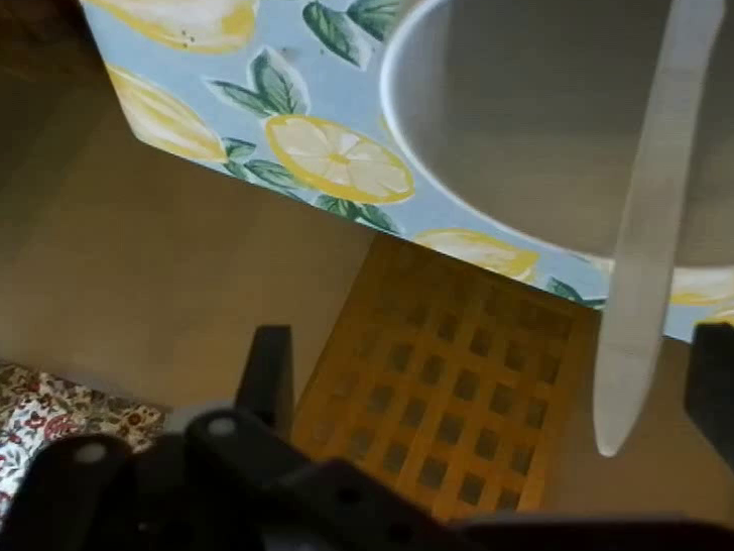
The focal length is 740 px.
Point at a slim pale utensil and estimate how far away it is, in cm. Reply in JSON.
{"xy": [630, 333], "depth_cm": 14.9}
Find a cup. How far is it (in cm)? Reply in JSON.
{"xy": [523, 42], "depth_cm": 16.6}
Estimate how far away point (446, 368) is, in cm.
105.3
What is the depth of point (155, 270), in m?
1.211
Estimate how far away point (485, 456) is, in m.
1.028
